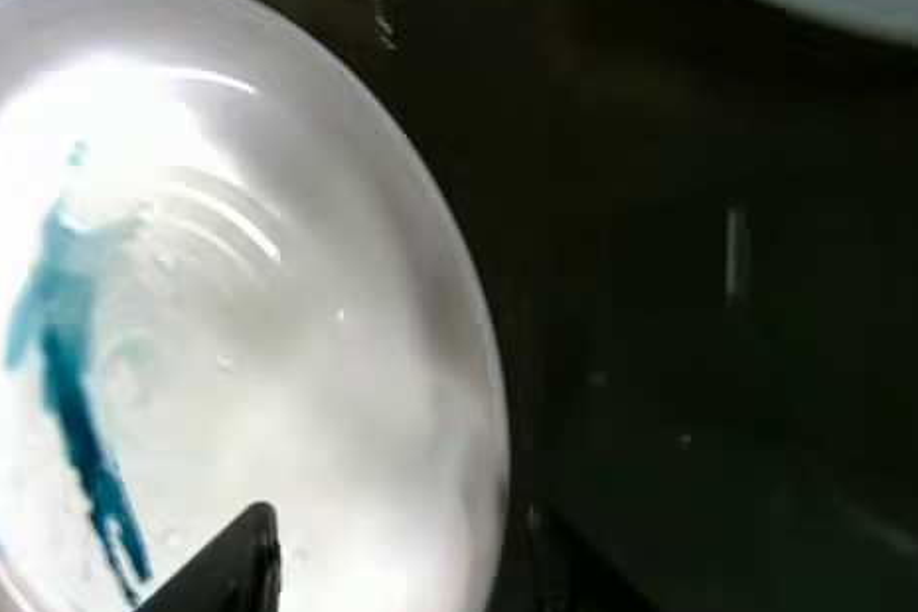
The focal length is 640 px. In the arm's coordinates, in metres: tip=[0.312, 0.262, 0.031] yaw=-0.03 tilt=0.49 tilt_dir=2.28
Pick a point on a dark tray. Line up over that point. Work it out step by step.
Dark tray: at (741, 460)
Going straight down, the gripper lands at: (460, 461)
Offset right in the picture ≈ 0.051 m
Offset up in the picture ≈ 0.005 m
Picture right, in the arm's axes = (cos(yaw), sin(yaw)) = (cos(-0.03), sin(-0.03)) = (1.000, -0.030)
Picture up, in the arm's axes = (-sin(yaw), cos(yaw)) = (0.030, 1.000)
Move = offset right × picture right + offset up × picture up = 0.051 × (1.000, -0.030) + 0.005 × (0.030, 1.000) = (0.051, 0.003) m
Goal = tip + move = (0.312, 0.262) + (0.051, 0.003) = (0.363, 0.265) m
Distance to move = √(0.051² + 0.003²) = 0.051 m
Lined up before moving (within 0.02 m)? 0.051 ≥ 0.02, so no
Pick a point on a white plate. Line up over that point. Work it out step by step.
White plate: at (229, 283)
Going straight down, the gripper lands at: (460, 461)
Offset right in the picture ≈ -0.052 m
Offset up in the picture ≈ 0.034 m
Picture right, in the arm's axes = (cos(yaw), sin(yaw)) = (cos(-0.03), sin(-0.03)) = (1.000, -0.030)
Picture up, in the arm's axes = (-sin(yaw), cos(yaw)) = (0.030, 1.000)
Move = offset right × picture right + offset up × picture up = -0.052 × (1.000, -0.030) + 0.034 × (0.030, 1.000) = (-0.051, 0.036) m
Goal = tip + move = (0.312, 0.262) + (-0.051, 0.036) = (0.261, 0.298) m
Distance to move = √((-0.051)² + 0.036²) = 0.062 m
Lined up before moving (within 0.02 m)? 0.062 ≥ 0.02, so no
